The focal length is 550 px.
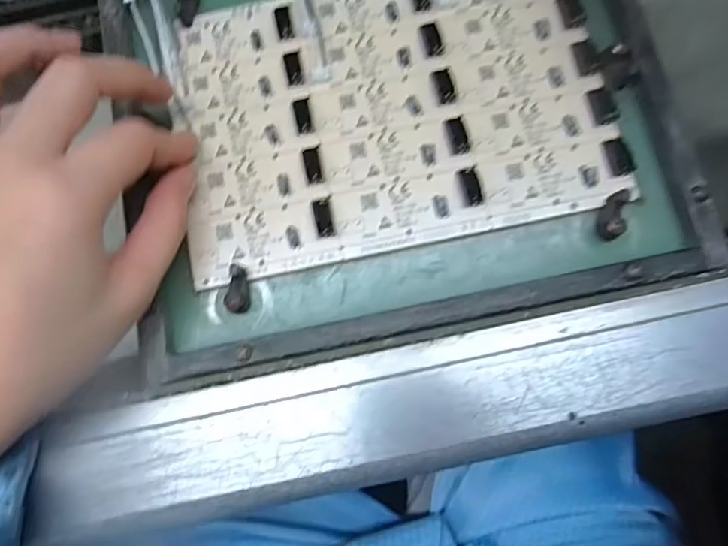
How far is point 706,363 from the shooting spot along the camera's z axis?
0.222 m

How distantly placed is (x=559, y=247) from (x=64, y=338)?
0.194 meters

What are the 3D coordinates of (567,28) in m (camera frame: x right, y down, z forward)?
(0.094, -0.114, 0.251)

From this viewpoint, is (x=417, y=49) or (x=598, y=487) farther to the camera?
(x=598, y=487)

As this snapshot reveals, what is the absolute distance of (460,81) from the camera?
247 millimetres

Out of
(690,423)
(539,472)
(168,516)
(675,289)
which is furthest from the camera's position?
(690,423)

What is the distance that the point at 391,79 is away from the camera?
0.247 m

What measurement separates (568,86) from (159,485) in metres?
0.240

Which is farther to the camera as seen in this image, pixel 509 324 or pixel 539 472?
pixel 539 472

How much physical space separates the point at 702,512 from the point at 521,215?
0.491 metres

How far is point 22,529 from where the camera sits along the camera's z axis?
0.211m

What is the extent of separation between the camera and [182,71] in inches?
9.68

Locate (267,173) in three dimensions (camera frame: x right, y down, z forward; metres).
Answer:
(-0.043, -0.045, 0.242)

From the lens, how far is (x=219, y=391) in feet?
0.738

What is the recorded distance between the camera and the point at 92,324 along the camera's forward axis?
18.3 centimetres

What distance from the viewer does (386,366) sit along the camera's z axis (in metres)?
0.226

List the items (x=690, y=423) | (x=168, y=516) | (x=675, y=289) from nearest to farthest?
(x=168, y=516), (x=675, y=289), (x=690, y=423)

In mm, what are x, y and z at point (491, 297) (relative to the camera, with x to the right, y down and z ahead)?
(51, 9, 226)

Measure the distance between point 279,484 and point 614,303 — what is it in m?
0.153

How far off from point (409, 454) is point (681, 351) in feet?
0.371

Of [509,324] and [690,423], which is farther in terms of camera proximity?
[690,423]

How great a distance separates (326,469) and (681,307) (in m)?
0.156

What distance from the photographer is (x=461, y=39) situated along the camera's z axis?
0.249 m
